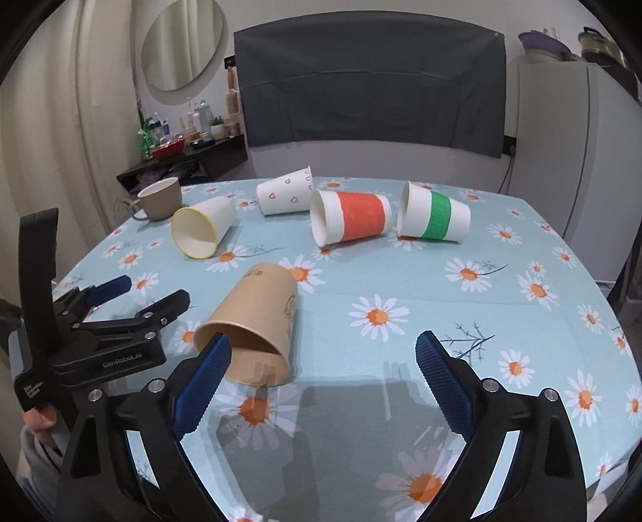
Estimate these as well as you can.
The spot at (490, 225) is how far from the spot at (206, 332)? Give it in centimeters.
roughly 42.7 centimeters
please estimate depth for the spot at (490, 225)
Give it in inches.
It's about 13.5 inches away.
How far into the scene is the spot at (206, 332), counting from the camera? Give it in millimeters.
Looks like 154 millimeters.
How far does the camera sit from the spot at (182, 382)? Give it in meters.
Approximately 0.071 meters.
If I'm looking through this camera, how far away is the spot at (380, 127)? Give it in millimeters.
Approximately 860 millimeters.
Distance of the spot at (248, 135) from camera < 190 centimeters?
Yes.
